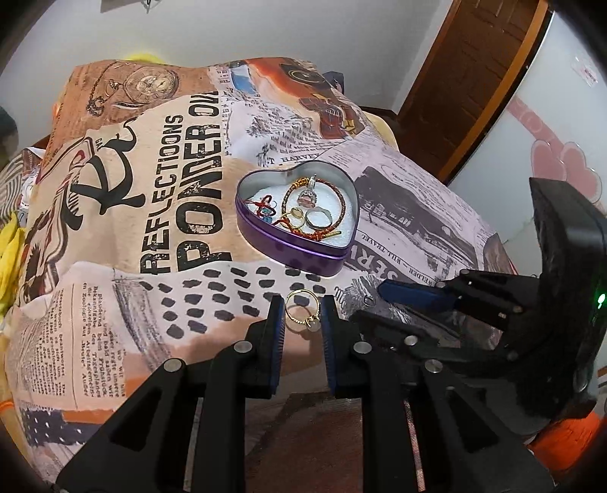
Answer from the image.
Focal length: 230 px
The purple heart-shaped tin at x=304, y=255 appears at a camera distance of 6.4 inches.
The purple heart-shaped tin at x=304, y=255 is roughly 3.8 inches across.
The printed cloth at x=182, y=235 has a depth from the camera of 6.3 inches.
